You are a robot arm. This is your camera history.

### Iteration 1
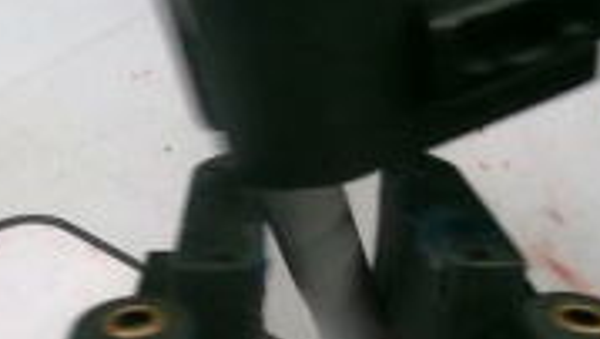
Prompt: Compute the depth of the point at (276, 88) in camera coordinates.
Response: 0.085 m


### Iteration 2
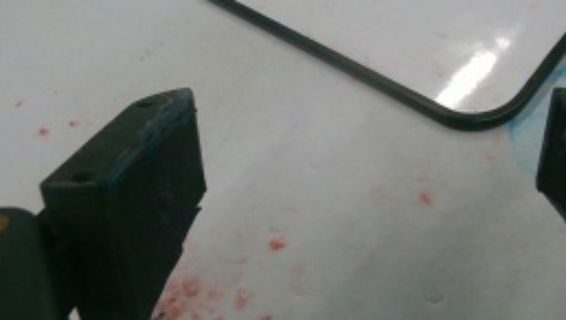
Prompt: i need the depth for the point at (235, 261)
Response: 0.144 m

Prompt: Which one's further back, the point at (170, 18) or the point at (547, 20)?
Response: the point at (170, 18)

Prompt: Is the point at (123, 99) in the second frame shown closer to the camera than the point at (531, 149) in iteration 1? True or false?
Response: true

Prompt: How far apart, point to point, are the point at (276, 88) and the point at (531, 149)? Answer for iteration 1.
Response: 0.264 m

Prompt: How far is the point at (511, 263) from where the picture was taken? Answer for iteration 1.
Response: 0.075 m

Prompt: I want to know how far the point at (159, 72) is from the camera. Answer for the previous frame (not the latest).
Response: 0.329 m

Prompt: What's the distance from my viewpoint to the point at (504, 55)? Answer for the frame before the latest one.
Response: 0.088 m

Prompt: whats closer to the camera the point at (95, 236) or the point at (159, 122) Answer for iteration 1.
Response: the point at (95, 236)

